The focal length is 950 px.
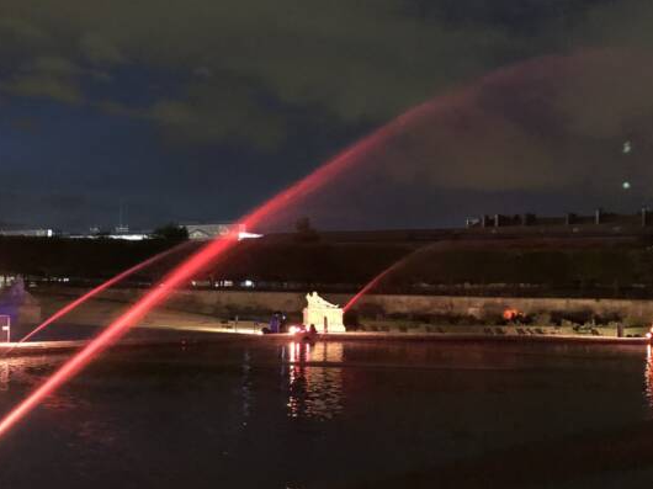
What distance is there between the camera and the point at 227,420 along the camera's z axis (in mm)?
12680

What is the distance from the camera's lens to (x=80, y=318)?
36.3 meters

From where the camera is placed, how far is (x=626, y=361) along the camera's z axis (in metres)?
24.8

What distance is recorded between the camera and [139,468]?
936cm

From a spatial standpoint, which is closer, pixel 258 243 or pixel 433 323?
pixel 433 323

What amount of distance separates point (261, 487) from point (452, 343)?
913 inches

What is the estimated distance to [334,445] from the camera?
431 inches

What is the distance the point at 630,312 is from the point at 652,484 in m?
34.3

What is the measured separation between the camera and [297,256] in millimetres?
64984

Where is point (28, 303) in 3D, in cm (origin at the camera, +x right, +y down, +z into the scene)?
(-1113, 221, 3505)

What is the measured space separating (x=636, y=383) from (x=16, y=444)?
41.6 ft

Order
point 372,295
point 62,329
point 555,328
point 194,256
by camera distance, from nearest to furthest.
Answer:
point 62,329 → point 555,328 → point 372,295 → point 194,256

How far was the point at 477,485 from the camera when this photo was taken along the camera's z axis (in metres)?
9.00

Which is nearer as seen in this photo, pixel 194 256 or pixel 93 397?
pixel 93 397

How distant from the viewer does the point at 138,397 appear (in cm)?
1500

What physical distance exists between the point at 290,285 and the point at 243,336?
2703 centimetres

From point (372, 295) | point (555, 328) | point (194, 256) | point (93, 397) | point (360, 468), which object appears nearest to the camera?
point (360, 468)

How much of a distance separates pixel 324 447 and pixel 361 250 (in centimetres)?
5872

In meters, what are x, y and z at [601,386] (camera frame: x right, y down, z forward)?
(5.24, 2.71, 18.32)

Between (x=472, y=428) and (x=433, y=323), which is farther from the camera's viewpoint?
(x=433, y=323)

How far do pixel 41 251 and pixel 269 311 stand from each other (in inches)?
1026

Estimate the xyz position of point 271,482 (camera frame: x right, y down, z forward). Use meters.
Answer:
(-0.52, 2.26, 8.96)

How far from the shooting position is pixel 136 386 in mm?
16617
